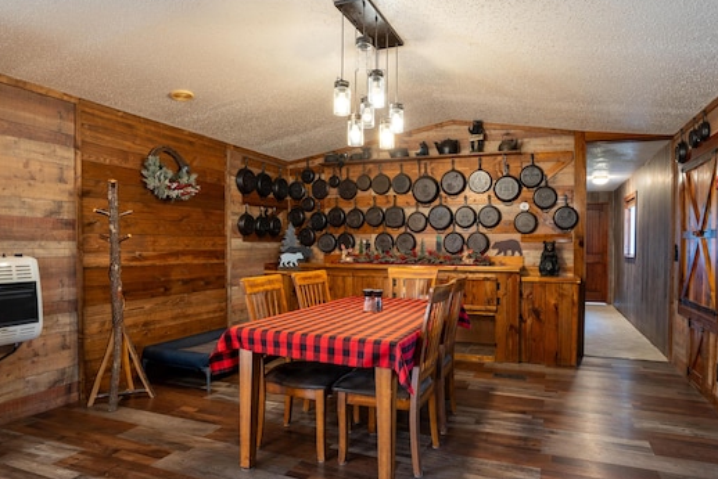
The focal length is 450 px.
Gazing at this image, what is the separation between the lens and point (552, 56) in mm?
2944

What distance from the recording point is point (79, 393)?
3.55m

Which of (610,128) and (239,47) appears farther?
(610,128)

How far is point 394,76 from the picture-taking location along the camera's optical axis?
372cm

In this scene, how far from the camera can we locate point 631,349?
4.95 meters

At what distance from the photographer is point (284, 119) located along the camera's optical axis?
4502 millimetres

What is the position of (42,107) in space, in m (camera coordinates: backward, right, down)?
(-3.39, -2.22, -0.93)

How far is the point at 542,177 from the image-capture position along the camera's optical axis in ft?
15.6

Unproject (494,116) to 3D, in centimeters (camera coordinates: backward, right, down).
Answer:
(-468, 142, -128)

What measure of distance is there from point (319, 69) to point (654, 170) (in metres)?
4.32

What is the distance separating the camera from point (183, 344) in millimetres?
4017

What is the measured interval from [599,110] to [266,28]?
2.84 m

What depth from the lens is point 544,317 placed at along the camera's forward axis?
14.5ft

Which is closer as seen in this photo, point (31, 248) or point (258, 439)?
point (258, 439)

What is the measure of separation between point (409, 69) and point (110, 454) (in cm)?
326

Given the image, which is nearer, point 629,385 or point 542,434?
point 542,434

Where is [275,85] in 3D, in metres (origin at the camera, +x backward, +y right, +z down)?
(-3.69, -0.65, -1.22)

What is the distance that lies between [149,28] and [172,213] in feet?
6.47

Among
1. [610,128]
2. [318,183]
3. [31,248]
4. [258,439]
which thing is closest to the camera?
[258,439]

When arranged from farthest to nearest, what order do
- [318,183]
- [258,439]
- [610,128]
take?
[318,183]
[610,128]
[258,439]

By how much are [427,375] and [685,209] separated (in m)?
3.24

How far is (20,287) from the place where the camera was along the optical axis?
300 centimetres

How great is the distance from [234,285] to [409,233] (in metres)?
2.06
